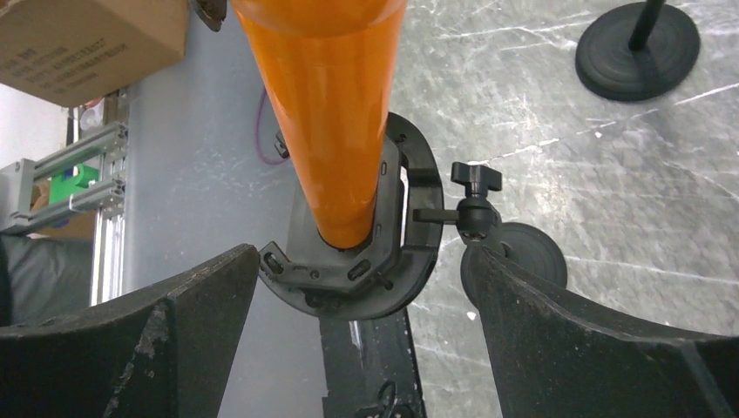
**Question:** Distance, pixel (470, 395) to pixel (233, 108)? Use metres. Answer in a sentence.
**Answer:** The real-world distance between pixel (470, 395) and pixel (233, 108) is approximately 0.561 m.

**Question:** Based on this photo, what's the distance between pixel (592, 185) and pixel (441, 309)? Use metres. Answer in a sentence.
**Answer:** Pixel (592, 185) and pixel (441, 309) are 0.214 m apart.

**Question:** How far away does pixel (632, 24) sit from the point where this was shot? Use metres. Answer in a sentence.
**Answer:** Pixel (632, 24) is at a depth of 0.412 m.

